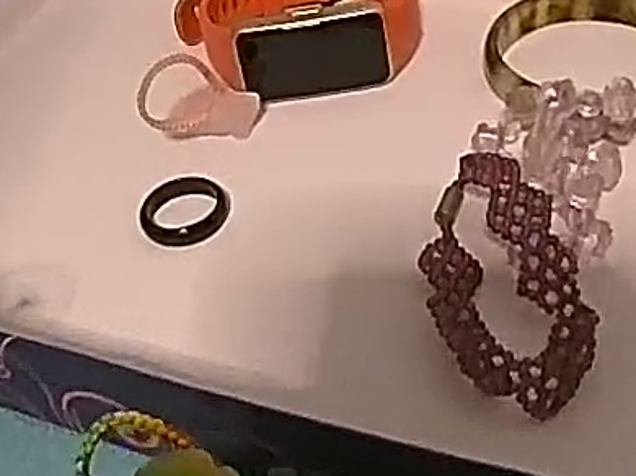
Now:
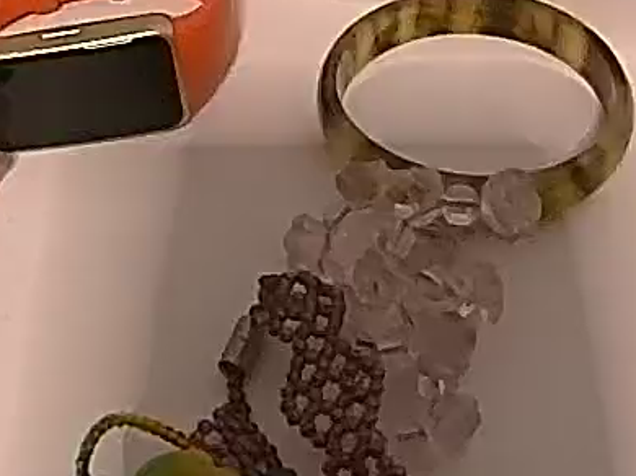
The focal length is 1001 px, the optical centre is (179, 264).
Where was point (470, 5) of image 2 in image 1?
out of view
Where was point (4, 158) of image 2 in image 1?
[262, 104]
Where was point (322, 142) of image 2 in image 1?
[488, 88]
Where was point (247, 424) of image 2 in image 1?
[455, 251]
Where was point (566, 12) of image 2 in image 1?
out of view
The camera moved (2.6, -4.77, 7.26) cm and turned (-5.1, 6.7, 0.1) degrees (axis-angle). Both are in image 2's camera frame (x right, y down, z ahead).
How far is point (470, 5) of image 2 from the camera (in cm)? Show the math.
Match in image 1: out of view, so can't triangulate
Depth by eye ≈ 20.2 cm
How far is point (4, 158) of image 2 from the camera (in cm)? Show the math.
Match in image 1: (262, 104)
Lens distortion: small
Without the rotation = (262, 104) rotated by (5.1, -6.7, -0.1) degrees = (145, 12)
Shift in y = 12 - 158 = -146 px
Pixels from centre = 12 - 264 = -252 px
Depth = (focal length × move down - pixels from centre × move ahead) / shift = (1001 × (-4.77) - (-252) × 7.26) / (-146) = (-4774.77 - (-1829.52)) / (-146) = -2945.25 / (-146) = 20.2 cm
